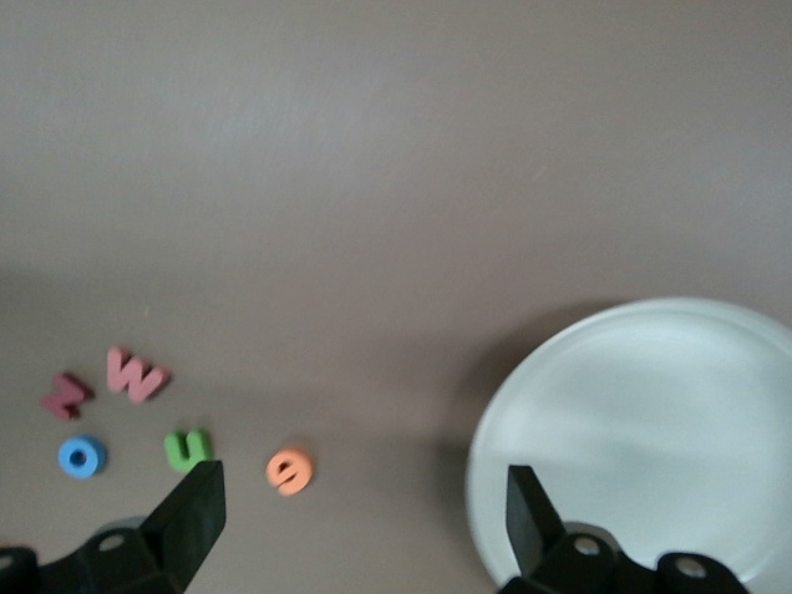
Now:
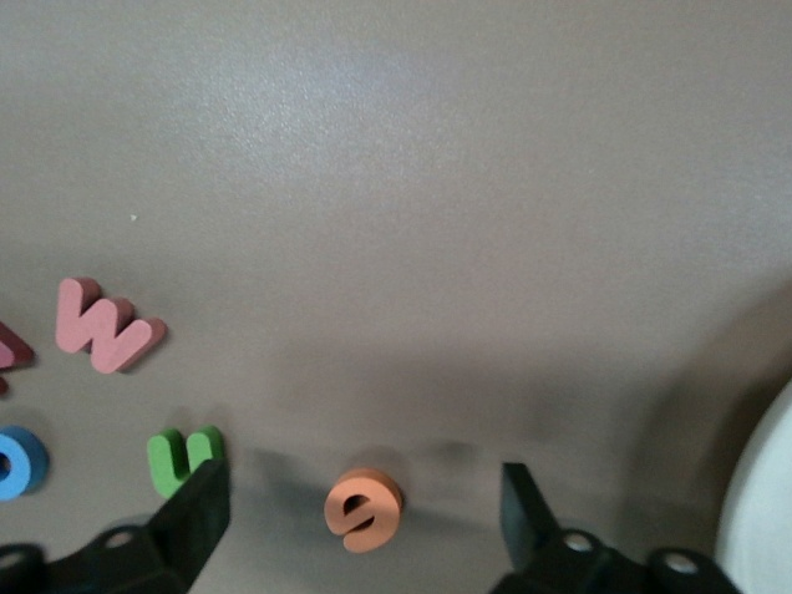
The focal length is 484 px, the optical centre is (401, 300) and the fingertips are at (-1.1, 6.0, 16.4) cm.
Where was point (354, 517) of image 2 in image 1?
[284, 474]
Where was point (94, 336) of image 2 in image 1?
[129, 381]
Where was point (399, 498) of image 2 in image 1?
[311, 460]
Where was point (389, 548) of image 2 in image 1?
[305, 490]
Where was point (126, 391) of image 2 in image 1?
[150, 411]
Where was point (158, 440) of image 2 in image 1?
[170, 437]
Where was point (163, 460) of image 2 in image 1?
[174, 448]
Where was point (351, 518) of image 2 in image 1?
[282, 475]
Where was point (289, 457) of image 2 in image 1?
[246, 441]
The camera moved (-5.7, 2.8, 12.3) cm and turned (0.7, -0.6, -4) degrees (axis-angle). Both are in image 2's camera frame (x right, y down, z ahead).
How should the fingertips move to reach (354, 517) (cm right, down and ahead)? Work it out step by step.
Same point in image 1: (284, 474)
Lens distortion: small
Corrected for the turn = (284, 474) rotated by (-0.7, 0.6, 4) degrees = (277, 472)
Parallax in x = 277 - 354 = -77 px
Pixels from centre = 277 - 401 = -124 px
Depth = (focal length × move right - pixels from centre × move ahead) / parallax = (484 × (-5.7) - (-124) × 12.3) / (-77) = (-2758.8 - (-1525.2)) / (-77) = -1233.6 / (-77) = 16.0 cm
Right of the camera = (x - centre x) × depth / focal length = (354 - 401) × 16.0 / 484 = -1.6 cm
Down from the camera = (y - centre y) × depth / focal length = (517 - 300) × 16.0 / 484 = 7.2 cm
From the fingertips = (right, down, depth) - fingertips = (-1.6, 7.2, 16.0) - (-1.1, 6.0, 16.4) = (-0.5, 1.2, -0.4) cm
Between the fingers? maybe
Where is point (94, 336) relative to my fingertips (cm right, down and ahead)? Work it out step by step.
Same point in image 1: (129, 381)
Lens distortion: small
Corrected for the turn = (129, 381) rotated by (-0.7, 0.6, 4) degrees = (130, 368)
Parallax in x = 130 - 94 = 36 px
Pixels from centre = 130 - 401 = -271 px
Depth = (focal length × move right - pixels from centre × move ahead) / parallax = (484 × (-5.7) - (-271) × 12.3) / 36 = (-2758.8 - (-3333.3)) / 36 = 574.5 / 36 = 16.0 cm
Right of the camera ≈ -10.3 cm
Down from the camera ≈ 1.2 cm
From the fingertips = (right, down, depth) - fingertips = (-10.3, 1.2, 16.0) - (-1.1, 6.0, 16.4) = (-9.2, -4.8, -0.4) cm
Between the fingers? no
